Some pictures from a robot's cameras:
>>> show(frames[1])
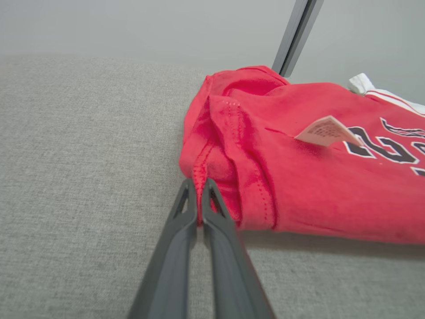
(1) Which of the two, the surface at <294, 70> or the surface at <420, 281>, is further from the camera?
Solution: the surface at <294, 70>
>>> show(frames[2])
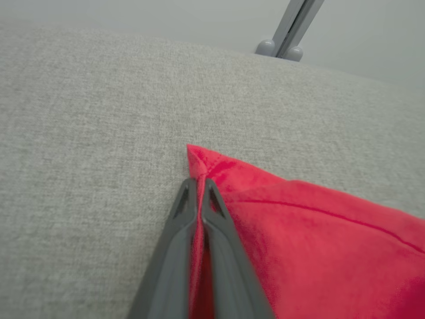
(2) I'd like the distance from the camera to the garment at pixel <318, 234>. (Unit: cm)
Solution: 10.0 cm
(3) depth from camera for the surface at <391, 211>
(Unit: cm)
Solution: 11.7 cm
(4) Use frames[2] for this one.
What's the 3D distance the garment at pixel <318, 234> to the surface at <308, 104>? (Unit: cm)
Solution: 10.6 cm
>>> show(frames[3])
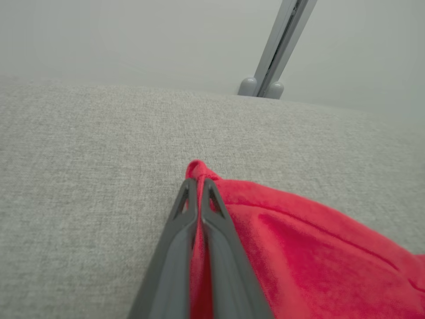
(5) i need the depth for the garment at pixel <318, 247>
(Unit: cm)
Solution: 10.2 cm
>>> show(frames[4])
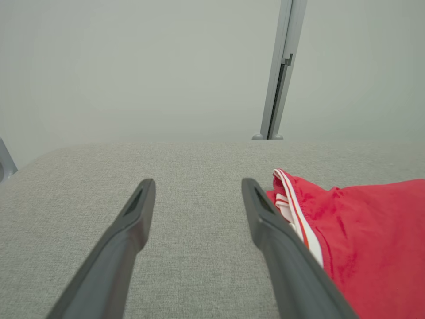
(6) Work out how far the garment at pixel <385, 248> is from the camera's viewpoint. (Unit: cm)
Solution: 18.2 cm
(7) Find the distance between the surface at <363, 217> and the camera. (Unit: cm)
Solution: 21.7 cm
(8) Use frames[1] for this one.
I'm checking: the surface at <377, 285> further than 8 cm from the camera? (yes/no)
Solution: yes
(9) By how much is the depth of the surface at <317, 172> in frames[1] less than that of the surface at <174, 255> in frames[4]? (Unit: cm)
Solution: 6.4 cm
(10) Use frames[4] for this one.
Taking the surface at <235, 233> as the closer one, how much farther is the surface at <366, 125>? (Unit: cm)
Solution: 57.0 cm
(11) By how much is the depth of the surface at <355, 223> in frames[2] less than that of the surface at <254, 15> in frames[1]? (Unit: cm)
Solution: 46.1 cm
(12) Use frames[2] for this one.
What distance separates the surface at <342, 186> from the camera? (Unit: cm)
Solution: 12.3 cm
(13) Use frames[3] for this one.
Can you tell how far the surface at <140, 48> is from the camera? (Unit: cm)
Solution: 45.2 cm
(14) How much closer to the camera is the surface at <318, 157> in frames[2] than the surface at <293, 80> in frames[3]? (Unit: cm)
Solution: 42.2 cm
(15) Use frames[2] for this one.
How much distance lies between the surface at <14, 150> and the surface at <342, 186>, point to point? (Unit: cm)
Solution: 16.7 cm
